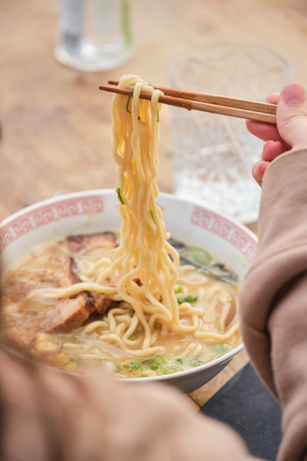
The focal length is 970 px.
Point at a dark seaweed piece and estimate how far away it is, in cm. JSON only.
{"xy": [207, 269], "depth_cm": 71.8}
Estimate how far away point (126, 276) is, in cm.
65.3
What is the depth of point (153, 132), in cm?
62.4
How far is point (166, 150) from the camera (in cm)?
87.5
